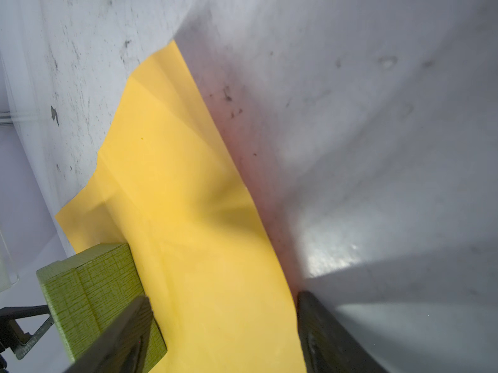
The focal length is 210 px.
If you guide a person sharing the camera's view toward the box seen at (86, 295) by clock directions, with 12 straight ahead, is it closer to 9 o'clock or 3 o'clock?
a: 9 o'clock
b: 3 o'clock
Answer:
a
Suppose a robot must pull the box seen at (86, 295), not push it, so it lines up with the image centre. Which side of the box seen at (86, 295) should the gripper hold, right or left?
a: left
b: right
Answer:
b
